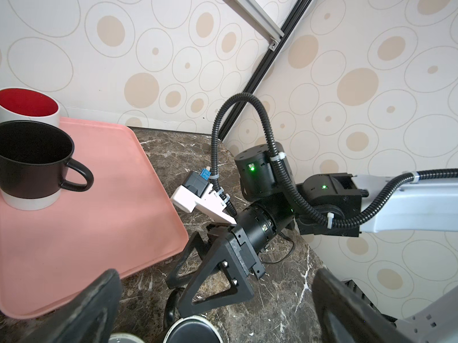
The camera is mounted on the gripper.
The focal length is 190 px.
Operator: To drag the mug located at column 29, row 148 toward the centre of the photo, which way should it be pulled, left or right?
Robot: right
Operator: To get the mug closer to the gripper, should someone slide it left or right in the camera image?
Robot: right
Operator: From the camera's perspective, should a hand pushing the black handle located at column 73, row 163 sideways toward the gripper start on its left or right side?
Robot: left
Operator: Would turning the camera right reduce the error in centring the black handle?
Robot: no
